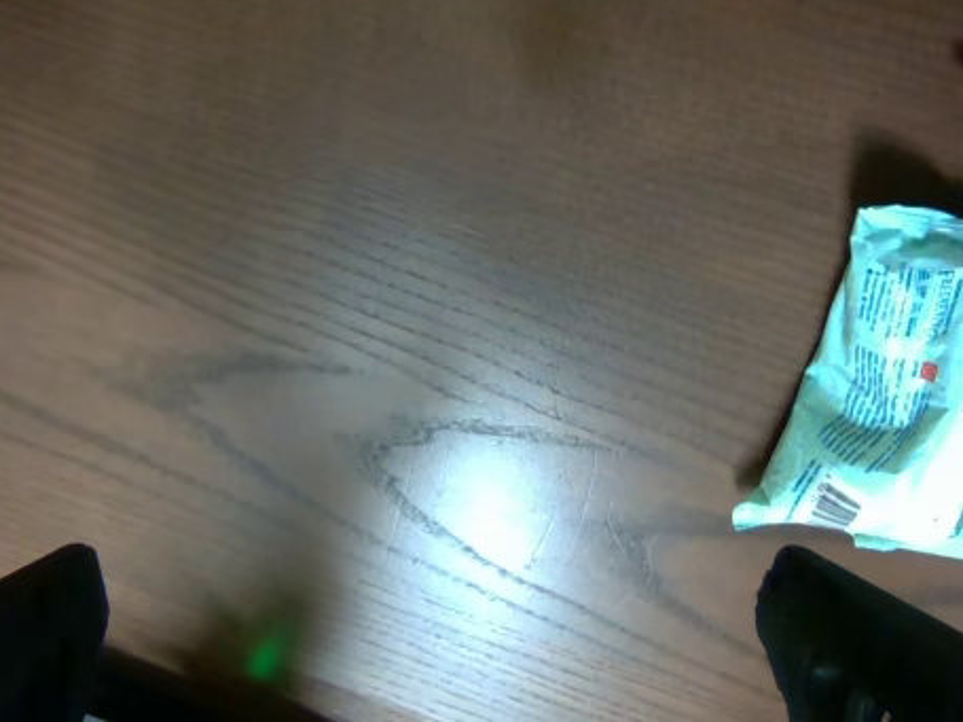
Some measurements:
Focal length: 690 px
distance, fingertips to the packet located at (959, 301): 188 millimeters
